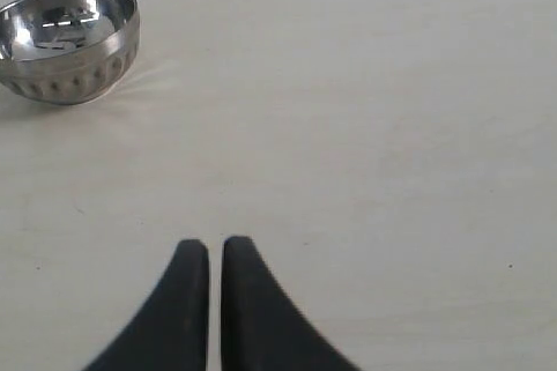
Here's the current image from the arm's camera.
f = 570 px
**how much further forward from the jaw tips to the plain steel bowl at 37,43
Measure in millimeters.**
Looks like 398 mm.

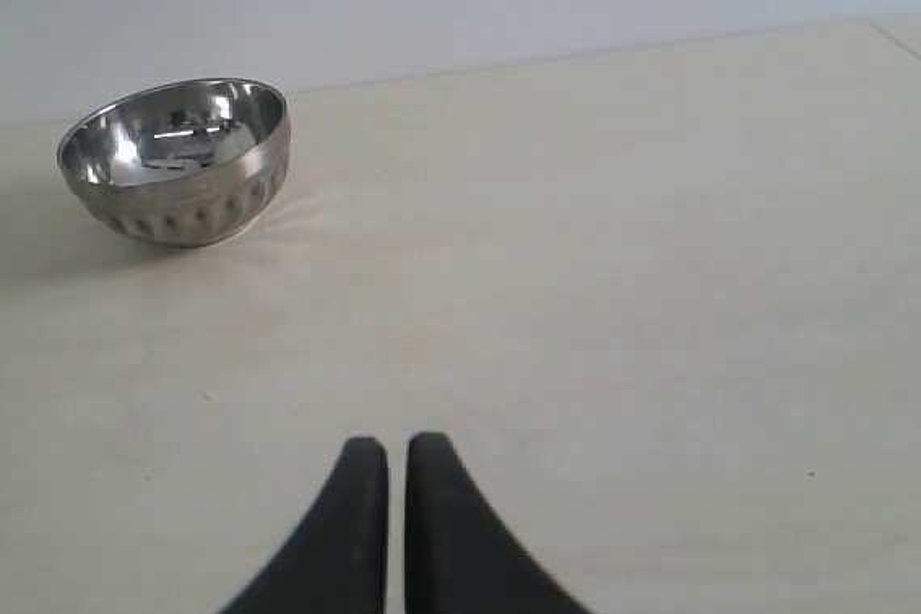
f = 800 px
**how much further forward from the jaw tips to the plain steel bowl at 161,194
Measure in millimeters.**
Looks like 313 mm.

